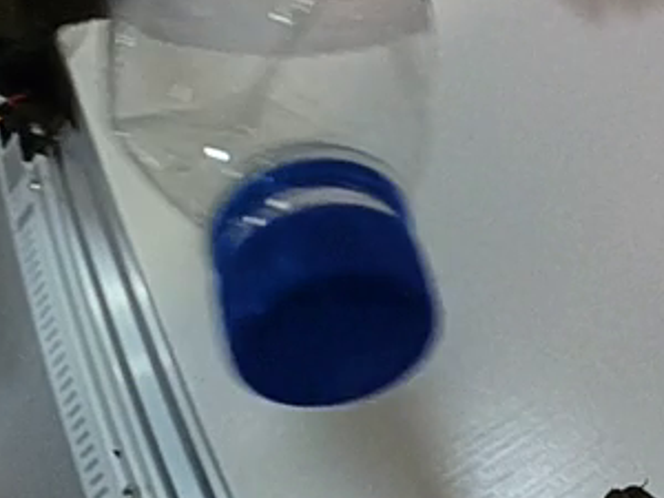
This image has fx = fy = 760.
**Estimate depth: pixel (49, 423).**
0.537 meters

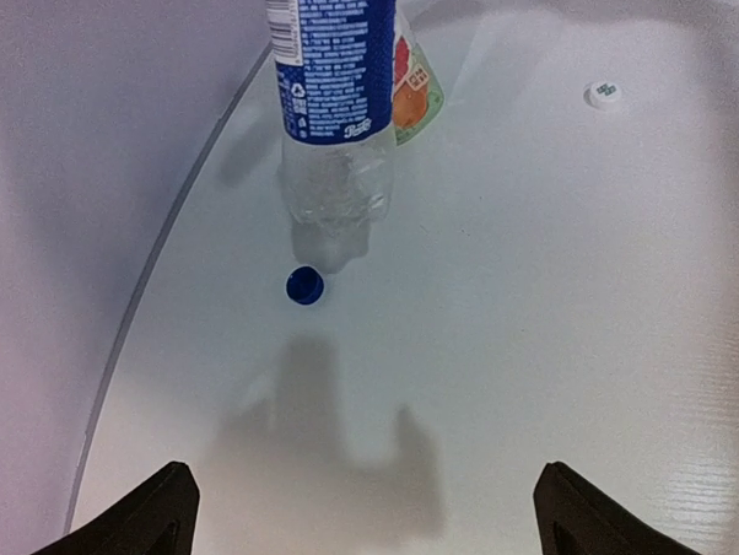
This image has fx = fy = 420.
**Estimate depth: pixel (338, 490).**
0.271 meters

